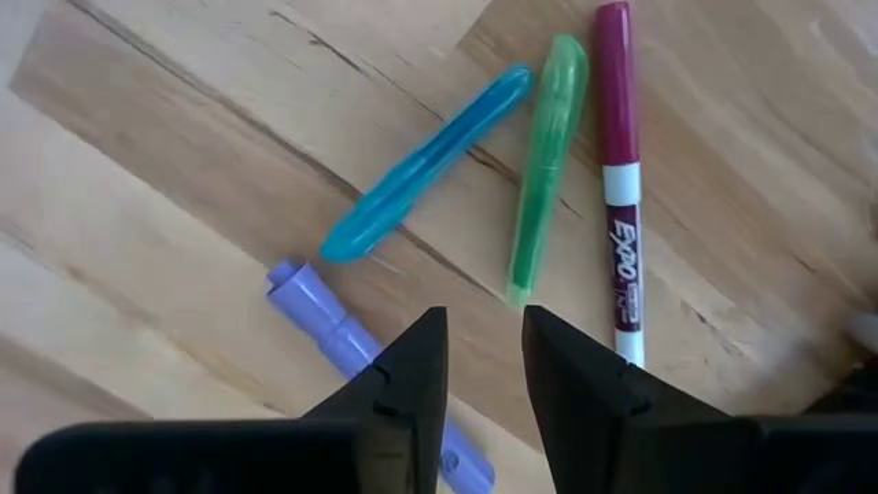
To line the gripper up with the purple marker near <325, 319>, it needs to move 52 mm left.
The remaining forward travel before the fingers are even with the purple marker near <325, 319> is 41 mm.
